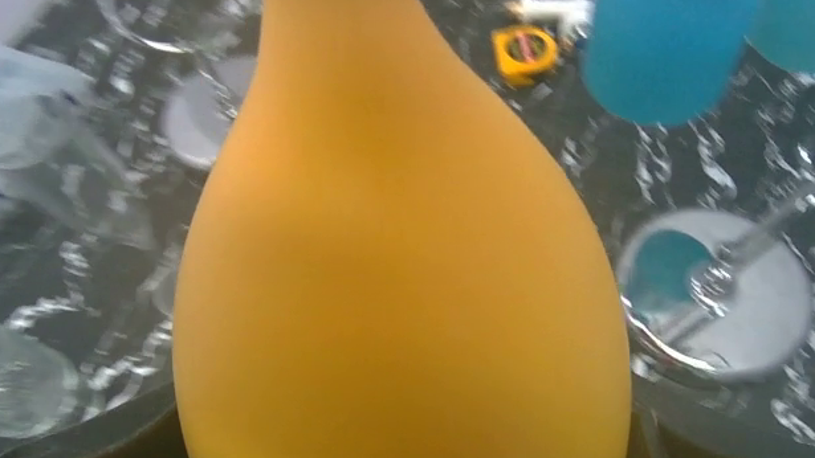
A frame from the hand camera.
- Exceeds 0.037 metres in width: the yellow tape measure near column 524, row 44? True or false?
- true
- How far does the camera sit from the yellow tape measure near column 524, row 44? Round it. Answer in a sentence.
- Its depth is about 0.56 metres.
